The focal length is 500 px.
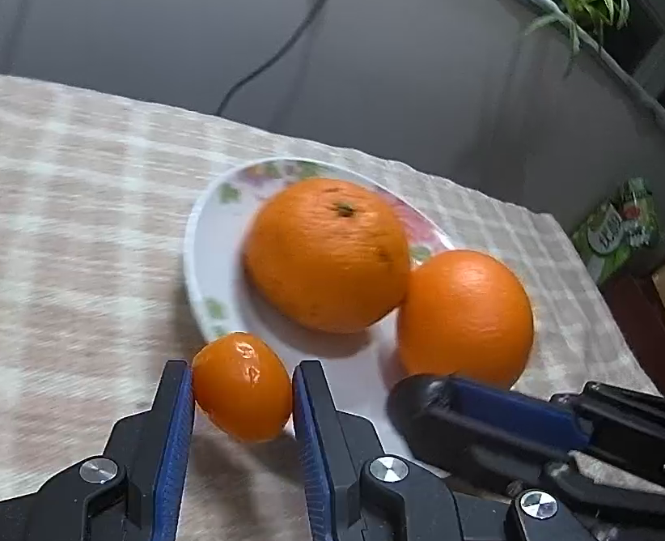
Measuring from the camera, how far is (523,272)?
403 mm

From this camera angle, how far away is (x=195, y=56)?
42.2 centimetres

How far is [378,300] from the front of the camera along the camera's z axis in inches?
8.02

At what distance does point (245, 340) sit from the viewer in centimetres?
12.1

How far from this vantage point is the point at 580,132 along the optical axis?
66.9 centimetres

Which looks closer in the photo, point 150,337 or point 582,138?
point 150,337

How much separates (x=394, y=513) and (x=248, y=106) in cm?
47.1

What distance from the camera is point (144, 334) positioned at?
0.188 metres

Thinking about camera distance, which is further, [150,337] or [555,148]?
[555,148]

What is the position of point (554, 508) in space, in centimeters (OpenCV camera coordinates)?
(3.9, 4.0, 7.2)

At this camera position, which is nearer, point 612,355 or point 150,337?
point 150,337

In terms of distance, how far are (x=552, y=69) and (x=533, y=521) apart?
624mm

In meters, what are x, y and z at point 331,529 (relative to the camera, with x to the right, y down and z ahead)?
(0.001, 0.042, 0.073)

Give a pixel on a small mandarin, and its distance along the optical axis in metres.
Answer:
(242, 388), 0.114 metres

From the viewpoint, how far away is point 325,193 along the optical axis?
8.16 inches

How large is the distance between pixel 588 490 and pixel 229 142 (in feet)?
0.899

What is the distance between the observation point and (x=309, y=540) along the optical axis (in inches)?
6.48

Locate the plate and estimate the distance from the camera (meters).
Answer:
(209,269), 0.192 meters

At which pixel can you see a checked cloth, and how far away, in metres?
(60,212), 0.201 metres

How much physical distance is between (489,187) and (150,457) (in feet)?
2.287
